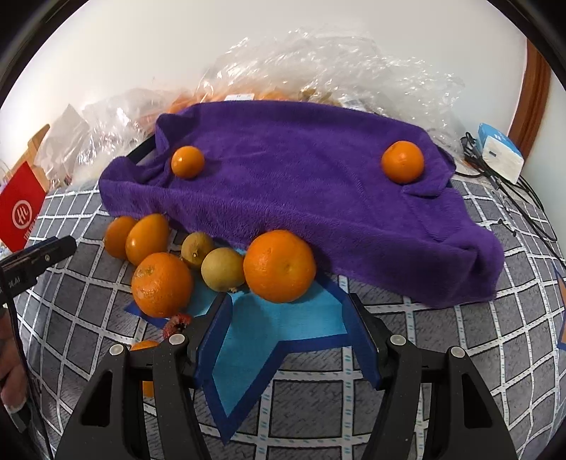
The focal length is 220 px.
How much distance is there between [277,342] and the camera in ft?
0.364

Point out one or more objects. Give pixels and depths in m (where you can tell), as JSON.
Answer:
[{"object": "large orange", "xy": [279, 265], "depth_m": 0.106}, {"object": "red bag", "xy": [19, 208]}, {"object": "blue-white box", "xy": [499, 151]}]

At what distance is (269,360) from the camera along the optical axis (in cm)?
10.5

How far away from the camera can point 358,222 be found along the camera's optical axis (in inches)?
6.19

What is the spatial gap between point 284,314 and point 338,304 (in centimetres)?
3.2

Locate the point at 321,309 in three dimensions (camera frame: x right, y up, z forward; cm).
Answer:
(1.9, -3.9, 12.1)

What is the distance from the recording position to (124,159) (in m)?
0.176

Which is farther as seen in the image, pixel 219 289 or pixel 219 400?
pixel 219 289

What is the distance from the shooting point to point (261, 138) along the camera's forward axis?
0.242m

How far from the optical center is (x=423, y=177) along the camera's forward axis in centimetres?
17.5

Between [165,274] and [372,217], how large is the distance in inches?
5.81

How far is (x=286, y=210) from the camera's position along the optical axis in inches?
4.70

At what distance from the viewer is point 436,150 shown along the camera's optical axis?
0.183 meters

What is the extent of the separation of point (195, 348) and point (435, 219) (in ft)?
0.599

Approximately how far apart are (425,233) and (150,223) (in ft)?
0.667

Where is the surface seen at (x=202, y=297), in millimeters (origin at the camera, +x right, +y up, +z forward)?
(-54, -35, 127)

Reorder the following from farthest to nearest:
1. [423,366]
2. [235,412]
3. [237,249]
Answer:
[237,249] → [235,412] → [423,366]

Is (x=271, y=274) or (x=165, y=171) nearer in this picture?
(x=271, y=274)
